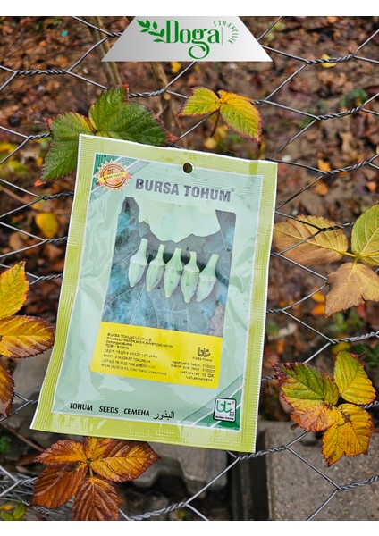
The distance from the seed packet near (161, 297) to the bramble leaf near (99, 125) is 10.0 cm.
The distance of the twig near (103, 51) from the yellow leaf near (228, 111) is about 11.4 cm.
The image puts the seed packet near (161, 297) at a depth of 40.5 cm.
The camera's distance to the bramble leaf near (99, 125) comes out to 40.8 cm.
